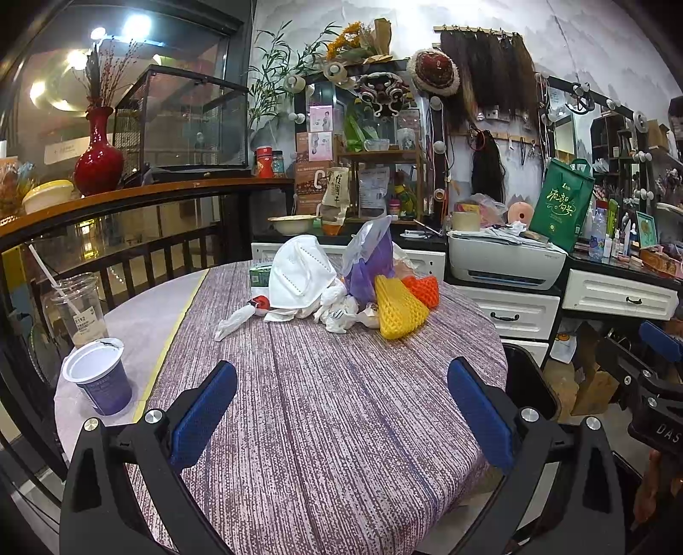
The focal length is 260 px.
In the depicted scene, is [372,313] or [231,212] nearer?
[372,313]

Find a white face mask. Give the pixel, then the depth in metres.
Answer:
(301, 273), 0.391 metres

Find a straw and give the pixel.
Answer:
(46, 267)

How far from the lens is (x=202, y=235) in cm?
146.6

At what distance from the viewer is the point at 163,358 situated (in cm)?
28.9

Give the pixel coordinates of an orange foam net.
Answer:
(425, 288)

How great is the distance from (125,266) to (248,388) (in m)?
1.28

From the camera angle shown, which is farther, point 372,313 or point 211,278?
point 211,278

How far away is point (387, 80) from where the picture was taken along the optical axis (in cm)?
84.3

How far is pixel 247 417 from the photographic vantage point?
213mm

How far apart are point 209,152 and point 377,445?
143.7cm

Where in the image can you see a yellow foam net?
(398, 309)

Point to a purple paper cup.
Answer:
(100, 379)

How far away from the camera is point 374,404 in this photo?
23.3 centimetres

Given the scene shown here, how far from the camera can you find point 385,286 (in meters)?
0.35

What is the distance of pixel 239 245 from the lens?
59.92 inches

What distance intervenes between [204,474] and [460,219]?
903 millimetres

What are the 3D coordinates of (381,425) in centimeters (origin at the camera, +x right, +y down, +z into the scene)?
(3.4, 12.2, 20.7)

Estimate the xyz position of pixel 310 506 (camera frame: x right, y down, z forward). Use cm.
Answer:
(-2.2, 15.0, 13.1)

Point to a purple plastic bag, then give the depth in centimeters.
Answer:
[369,264], 32.7 centimeters

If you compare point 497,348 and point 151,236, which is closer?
point 497,348

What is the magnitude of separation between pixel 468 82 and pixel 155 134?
139.4 centimetres

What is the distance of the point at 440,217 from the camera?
1059 mm
